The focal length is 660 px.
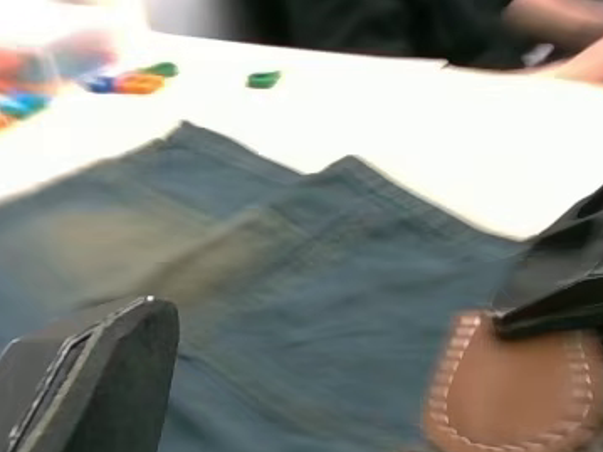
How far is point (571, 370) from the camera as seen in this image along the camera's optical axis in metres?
0.112

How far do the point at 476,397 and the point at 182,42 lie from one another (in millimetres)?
744

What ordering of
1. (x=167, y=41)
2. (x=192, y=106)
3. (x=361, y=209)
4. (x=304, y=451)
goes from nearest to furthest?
(x=304, y=451) → (x=361, y=209) → (x=192, y=106) → (x=167, y=41)

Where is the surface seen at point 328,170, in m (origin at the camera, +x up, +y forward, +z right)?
(0.034, 0.415, 0.017)

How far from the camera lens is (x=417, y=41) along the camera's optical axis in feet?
2.871

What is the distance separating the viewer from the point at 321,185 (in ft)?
1.339

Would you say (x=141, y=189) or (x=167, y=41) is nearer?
(x=141, y=189)

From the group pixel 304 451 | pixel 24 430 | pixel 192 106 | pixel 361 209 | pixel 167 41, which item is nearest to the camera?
pixel 24 430

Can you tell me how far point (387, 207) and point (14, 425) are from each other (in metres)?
0.330

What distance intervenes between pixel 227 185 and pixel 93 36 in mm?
303

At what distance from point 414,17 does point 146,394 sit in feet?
2.788

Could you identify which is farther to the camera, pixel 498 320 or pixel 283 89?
pixel 283 89

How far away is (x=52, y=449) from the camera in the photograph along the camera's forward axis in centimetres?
6.1

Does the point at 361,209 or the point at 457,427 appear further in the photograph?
the point at 361,209

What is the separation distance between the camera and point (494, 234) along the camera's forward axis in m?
0.358

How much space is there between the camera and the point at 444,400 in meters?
0.122

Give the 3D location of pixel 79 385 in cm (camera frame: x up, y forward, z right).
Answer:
(-1.6, 6.8, -2.3)

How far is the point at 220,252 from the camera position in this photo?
361mm

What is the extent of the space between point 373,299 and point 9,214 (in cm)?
25.0

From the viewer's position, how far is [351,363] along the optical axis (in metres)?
0.279

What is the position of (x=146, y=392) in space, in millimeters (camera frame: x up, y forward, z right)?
(-21, 86, -20)

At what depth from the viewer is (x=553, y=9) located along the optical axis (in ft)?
3.051

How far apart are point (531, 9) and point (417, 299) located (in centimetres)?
76.2
